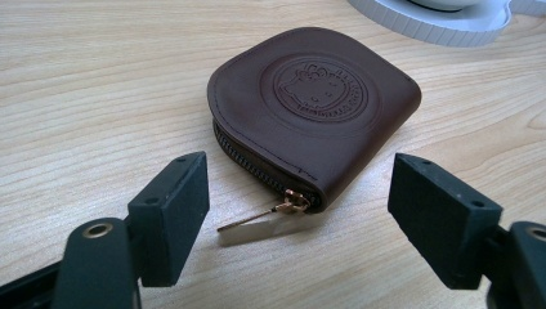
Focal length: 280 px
What would you say the width of the brown zip coin pouch is? Answer: 0.086 m
